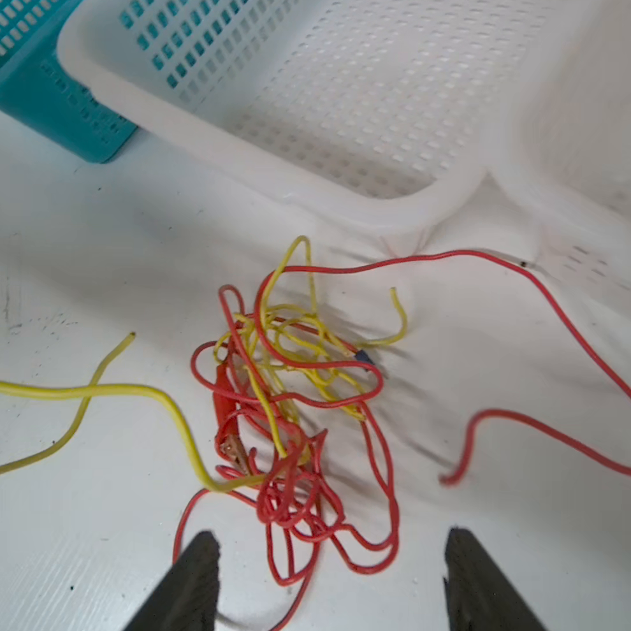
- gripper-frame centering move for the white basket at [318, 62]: left 0.01 m, then up 0.10 m
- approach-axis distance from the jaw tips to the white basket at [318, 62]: 0.32 m
